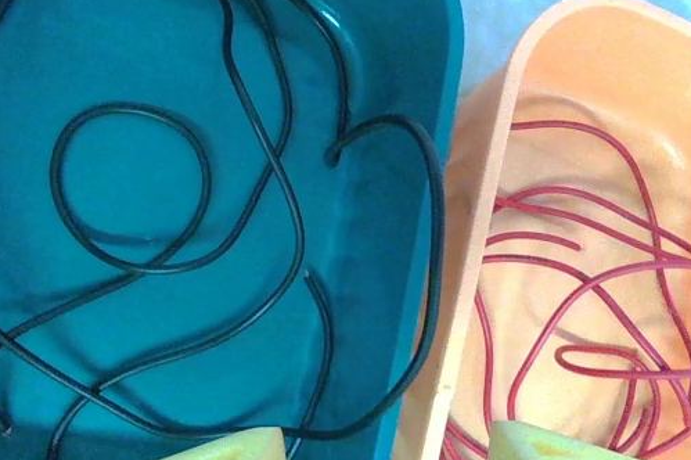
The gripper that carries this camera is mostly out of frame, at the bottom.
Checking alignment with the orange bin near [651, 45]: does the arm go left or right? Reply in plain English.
For the orange bin near [651, 45], it's right.

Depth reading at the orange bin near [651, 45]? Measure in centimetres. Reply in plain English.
Approximately 21 cm.

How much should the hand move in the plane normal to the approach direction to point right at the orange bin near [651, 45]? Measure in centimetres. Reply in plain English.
Move the gripper 11 cm to the right and 5 cm up.

